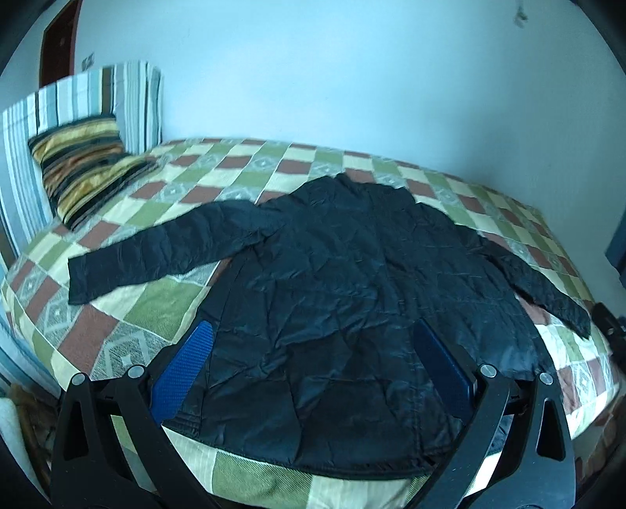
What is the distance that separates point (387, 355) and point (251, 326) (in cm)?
16.1

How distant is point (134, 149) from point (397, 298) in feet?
3.824

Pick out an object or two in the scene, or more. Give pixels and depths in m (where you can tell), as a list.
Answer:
- striped pillow [84,160]
- striped headboard [24,129]
- bed [250,164]: 0.705 m
- black quilted jacket [352,298]: 0.317 m

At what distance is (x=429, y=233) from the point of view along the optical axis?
487mm

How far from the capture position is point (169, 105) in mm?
843

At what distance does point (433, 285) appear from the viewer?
0.359 meters

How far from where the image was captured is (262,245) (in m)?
0.393

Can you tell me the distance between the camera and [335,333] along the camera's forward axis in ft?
0.900

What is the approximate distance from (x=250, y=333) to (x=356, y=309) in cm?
13.5

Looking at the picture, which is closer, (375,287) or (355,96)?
(375,287)

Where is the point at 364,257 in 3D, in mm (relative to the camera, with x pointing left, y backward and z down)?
(-86, -400, 5)

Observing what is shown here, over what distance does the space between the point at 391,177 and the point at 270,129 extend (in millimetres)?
527

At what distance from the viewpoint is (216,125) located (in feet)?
2.956

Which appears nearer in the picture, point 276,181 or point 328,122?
point 276,181

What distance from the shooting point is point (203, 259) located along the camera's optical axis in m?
0.370

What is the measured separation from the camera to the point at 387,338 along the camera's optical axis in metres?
0.269

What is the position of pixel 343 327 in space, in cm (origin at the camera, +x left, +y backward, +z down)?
(-3.7, -28.1, 8.8)
